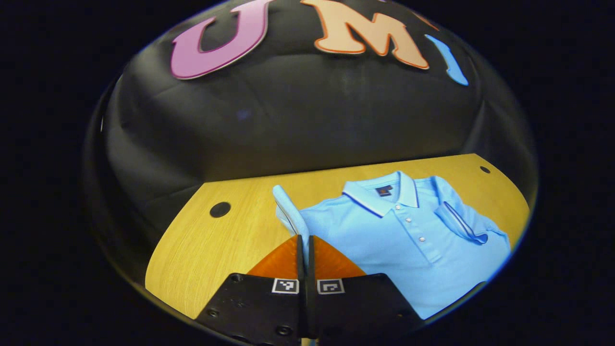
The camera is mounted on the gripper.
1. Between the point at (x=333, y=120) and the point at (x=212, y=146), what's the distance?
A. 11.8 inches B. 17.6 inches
A
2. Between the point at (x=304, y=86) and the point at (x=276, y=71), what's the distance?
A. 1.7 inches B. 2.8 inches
B
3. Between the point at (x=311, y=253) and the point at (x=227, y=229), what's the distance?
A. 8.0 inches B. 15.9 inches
A
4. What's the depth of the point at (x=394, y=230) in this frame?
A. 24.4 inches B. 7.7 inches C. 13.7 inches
B
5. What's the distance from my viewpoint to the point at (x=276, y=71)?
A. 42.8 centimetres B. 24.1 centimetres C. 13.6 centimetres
B
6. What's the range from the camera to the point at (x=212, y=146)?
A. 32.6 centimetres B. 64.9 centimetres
A
